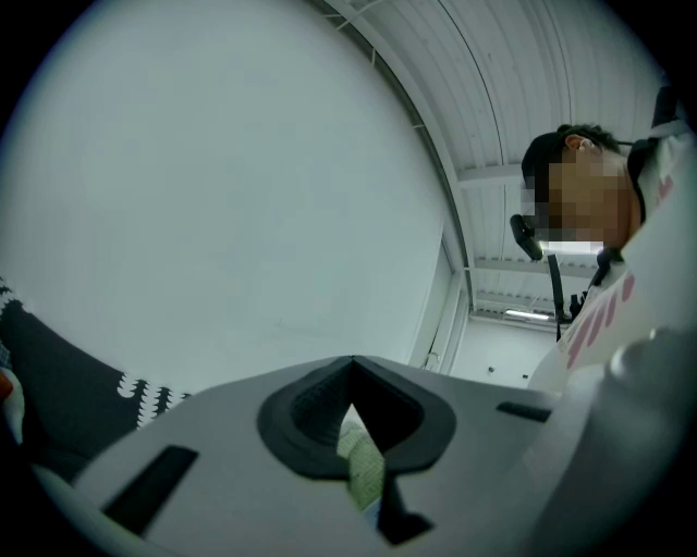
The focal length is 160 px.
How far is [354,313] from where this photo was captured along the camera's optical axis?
0.69 m

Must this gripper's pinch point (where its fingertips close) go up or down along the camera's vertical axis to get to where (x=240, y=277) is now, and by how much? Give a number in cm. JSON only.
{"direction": "up", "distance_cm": 5.5}

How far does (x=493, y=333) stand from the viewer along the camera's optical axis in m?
4.17

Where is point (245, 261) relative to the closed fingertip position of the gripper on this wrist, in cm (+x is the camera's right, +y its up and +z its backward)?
(-27.9, 9.8, -28.3)

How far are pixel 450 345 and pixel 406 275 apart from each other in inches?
119.08

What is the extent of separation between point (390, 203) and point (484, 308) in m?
5.51

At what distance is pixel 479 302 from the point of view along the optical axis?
4.04m

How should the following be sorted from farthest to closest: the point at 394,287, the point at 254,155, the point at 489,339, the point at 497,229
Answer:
the point at 489,339 > the point at 497,229 > the point at 394,287 > the point at 254,155

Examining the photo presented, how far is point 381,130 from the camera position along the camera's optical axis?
73.2cm

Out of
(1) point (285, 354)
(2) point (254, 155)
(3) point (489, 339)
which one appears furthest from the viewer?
(3) point (489, 339)

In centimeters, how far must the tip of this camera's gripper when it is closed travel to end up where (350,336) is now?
60.2

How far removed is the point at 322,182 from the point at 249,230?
0.30 m

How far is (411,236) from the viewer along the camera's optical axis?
995mm

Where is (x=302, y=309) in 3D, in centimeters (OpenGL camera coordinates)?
(-14.9, -10.1, -51.8)

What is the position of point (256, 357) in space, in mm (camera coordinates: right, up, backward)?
(-268, -232, -419)

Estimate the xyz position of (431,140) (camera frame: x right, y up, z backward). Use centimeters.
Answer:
(75.0, 123.7, -112.3)

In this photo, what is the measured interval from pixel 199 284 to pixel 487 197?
94.77 inches

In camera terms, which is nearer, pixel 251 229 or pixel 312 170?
pixel 251 229

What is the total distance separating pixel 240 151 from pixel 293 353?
0.63 metres

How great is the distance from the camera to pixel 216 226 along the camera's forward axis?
0.33 metres

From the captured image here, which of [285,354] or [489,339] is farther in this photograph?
[489,339]

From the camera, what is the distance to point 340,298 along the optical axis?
0.62 m

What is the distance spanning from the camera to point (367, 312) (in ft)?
2.44

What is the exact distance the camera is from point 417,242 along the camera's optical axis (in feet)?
3.49

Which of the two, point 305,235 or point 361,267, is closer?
point 305,235

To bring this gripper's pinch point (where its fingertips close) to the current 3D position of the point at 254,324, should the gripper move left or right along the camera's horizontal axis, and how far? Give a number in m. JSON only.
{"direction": "left", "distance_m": 0.270}

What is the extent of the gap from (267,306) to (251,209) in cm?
27.3
